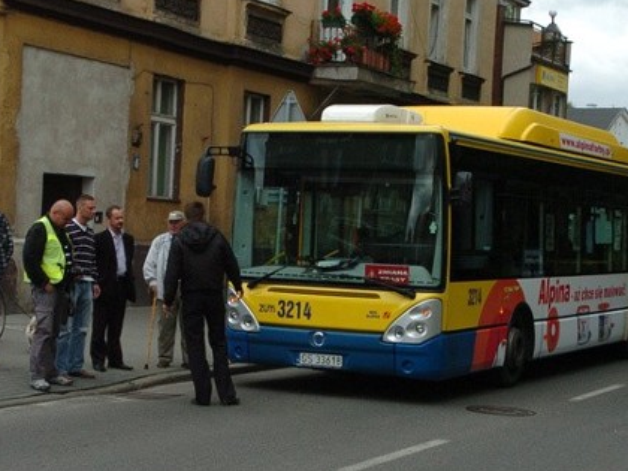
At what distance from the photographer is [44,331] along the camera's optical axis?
1236 cm

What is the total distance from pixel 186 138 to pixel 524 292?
10.2 m

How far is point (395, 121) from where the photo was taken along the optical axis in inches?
532

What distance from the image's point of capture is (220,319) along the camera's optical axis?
40.1 ft

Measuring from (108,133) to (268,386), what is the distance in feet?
27.4

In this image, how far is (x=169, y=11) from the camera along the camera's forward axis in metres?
22.5

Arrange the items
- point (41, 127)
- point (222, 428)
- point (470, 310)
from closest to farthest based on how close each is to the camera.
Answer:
point (222, 428), point (470, 310), point (41, 127)

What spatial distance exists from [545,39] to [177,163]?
24234mm

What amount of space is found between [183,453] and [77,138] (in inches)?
465

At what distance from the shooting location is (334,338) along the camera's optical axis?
1283 cm

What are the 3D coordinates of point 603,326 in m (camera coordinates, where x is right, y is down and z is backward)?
(3.89, 1.23, -17.64)

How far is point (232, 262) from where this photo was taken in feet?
40.3

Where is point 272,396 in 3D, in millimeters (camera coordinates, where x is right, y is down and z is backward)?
(-415, 1632, -13133)

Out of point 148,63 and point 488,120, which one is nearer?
point 488,120

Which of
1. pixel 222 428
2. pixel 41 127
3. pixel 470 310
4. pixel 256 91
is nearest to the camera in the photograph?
pixel 222 428

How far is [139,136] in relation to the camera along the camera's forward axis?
861 inches

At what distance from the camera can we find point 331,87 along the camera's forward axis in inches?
1083

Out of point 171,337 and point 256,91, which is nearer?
point 171,337

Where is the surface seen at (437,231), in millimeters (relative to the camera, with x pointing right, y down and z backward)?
(1195, -43, -12663)

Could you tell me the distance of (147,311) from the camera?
71.9 ft

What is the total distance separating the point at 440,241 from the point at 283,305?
5.67 feet

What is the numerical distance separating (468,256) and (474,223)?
376 millimetres

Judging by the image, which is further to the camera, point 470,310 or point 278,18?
point 278,18
